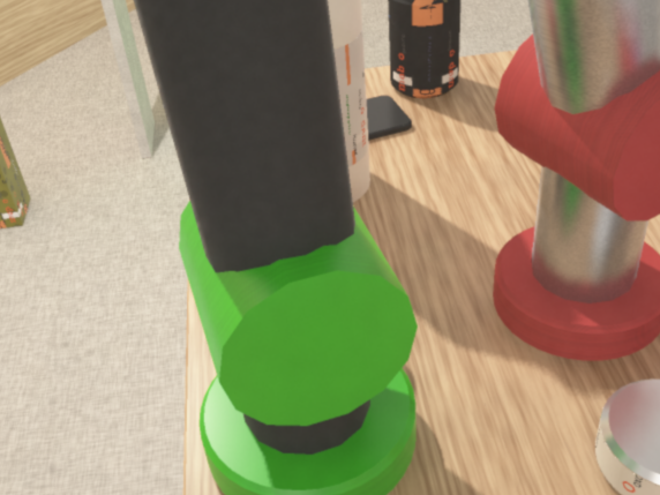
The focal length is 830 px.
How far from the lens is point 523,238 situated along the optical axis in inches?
25.66

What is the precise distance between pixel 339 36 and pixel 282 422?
13.36 inches

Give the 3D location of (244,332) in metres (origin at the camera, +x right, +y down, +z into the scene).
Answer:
(-0.042, 0.042, 0.403)

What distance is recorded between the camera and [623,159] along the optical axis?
0.48m

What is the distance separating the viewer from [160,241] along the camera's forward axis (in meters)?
2.24

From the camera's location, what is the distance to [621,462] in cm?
48.9

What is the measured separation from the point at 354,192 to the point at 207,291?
345 mm

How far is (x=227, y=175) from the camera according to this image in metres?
0.38

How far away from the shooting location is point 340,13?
25.64 inches

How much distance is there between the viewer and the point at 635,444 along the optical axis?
1.618ft

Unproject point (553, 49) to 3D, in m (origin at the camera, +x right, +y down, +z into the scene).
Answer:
(0.127, -0.113, 0.474)

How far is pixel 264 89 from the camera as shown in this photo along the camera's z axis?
349mm

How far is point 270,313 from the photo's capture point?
1.315 feet

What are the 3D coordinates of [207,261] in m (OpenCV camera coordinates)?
(-0.066, 0.007, 0.446)
